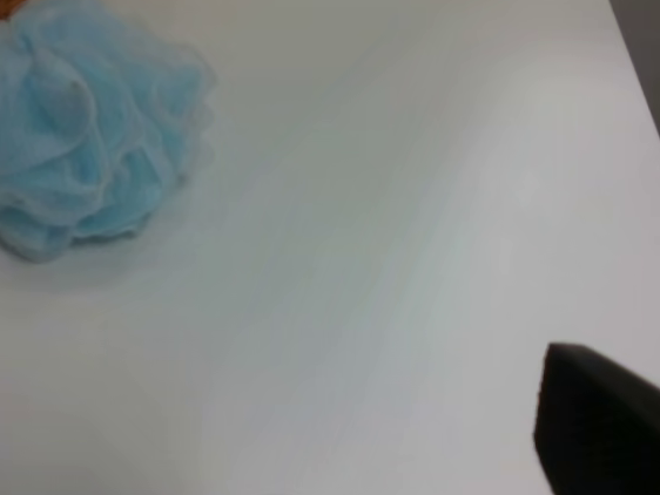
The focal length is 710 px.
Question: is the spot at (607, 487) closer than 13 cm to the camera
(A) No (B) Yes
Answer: B

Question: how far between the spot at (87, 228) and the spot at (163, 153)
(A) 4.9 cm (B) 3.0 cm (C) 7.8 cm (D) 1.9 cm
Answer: A

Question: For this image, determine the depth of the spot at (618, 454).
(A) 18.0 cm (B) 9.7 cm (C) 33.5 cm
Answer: B

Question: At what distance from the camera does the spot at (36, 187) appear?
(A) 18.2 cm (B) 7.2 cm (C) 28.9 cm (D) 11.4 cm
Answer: C

